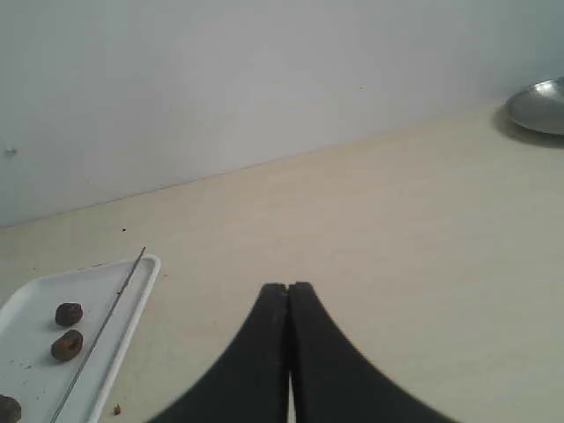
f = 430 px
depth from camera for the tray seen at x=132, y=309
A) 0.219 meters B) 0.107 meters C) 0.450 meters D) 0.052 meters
C
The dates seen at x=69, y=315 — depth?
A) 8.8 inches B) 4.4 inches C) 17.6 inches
C
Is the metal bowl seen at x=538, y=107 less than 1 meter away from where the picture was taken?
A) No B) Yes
B
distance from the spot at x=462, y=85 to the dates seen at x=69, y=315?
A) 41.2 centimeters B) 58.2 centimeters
B
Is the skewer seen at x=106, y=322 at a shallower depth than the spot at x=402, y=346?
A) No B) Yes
A
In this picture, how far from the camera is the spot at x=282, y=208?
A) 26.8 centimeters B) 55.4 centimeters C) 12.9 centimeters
B
